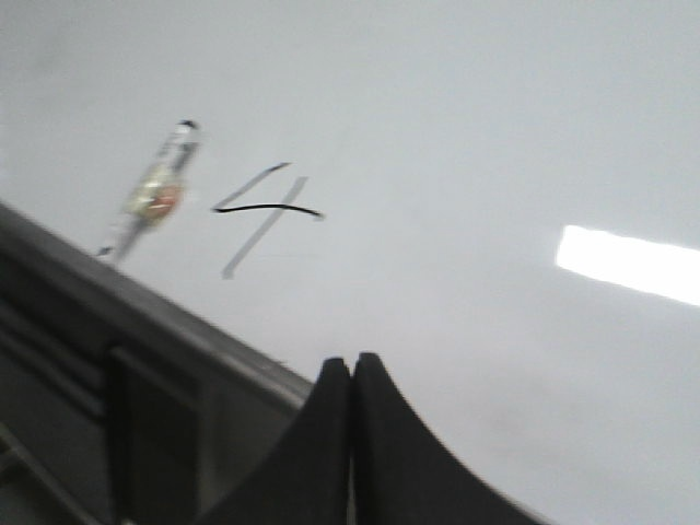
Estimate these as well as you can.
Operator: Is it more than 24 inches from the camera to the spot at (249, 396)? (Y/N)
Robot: N.
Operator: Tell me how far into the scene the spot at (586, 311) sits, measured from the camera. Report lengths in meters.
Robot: Approximately 0.306 meters.
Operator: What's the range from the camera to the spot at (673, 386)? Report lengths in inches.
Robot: It's about 10.9 inches away.
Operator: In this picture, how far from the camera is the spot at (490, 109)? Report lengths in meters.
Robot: Roughly 0.380 meters.
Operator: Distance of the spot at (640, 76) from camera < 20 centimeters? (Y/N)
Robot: N.
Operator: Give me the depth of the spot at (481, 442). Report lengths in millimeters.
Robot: I'd estimate 298 millimeters.
